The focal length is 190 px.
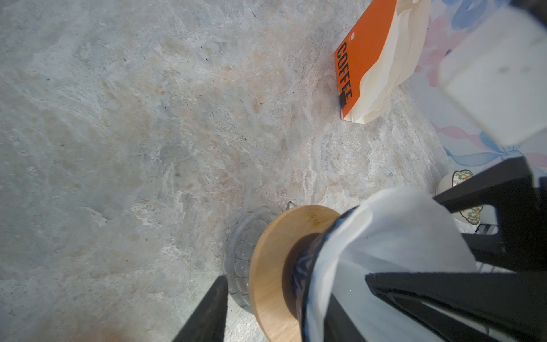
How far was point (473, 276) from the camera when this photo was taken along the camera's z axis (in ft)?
0.26

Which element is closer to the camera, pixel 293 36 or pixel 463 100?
pixel 293 36

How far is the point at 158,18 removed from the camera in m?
0.24

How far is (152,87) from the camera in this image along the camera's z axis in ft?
0.74

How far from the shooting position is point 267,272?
0.423 ft

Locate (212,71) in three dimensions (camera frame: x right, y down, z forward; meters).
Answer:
(-0.077, -0.130, 0.259)

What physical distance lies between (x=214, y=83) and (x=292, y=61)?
139mm

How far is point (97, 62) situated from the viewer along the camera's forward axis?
21.1 cm

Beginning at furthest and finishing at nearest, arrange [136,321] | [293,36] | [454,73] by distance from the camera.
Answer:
[454,73] → [293,36] → [136,321]

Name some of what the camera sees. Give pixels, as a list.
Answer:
- glass carafe (240, 252)

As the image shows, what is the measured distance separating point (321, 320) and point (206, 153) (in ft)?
0.68

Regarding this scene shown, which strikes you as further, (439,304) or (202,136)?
(202,136)

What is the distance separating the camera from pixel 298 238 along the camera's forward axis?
14.3cm

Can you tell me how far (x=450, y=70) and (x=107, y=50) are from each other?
2.032 feet

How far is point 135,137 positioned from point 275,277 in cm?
20.1

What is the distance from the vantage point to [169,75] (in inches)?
9.32

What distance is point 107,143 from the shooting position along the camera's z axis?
0.20 m

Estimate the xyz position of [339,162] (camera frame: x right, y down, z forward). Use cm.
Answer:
(11.4, -1.7, 31.4)
